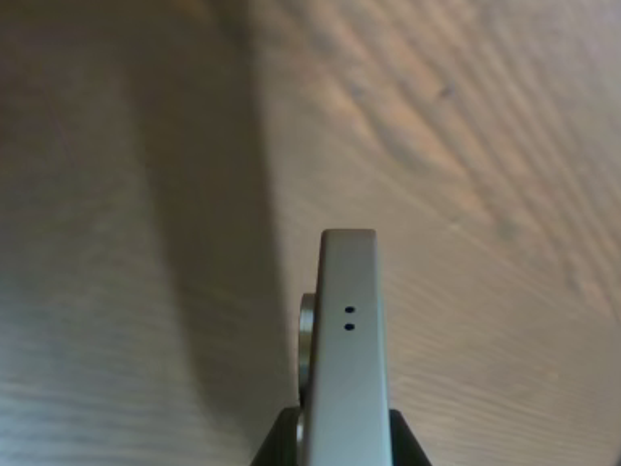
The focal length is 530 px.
Query: Of the spot at pixel [526, 74] and the spot at pixel [618, 399], which has the smaller depth?
Result: spot at pixel [526, 74]
Query: Camera distance of the spot at pixel [13, 463] in cm? Number only.
Result: 15.3
Query: How far is the spot at pixel [475, 245] from where the picture was taken in cm? Number only.
Result: 24.7
Query: The spot at pixel [437, 292] is how far from the camera in cm? Number only.
Result: 24.0
Query: Which is at less depth: the spot at pixel [66, 350] or the spot at pixel [336, 45]?
Result: spot at pixel [66, 350]
Query: Please give distance of the spot at pixel [437, 292] from the spot at pixel [336, 45]. Report lengths in cm. Number only.
Result: 12.1
Query: How long would a straight line from the spot at pixel [66, 350] to the spot at pixel [13, 463] be in cm? Number only.
Result: 3.5
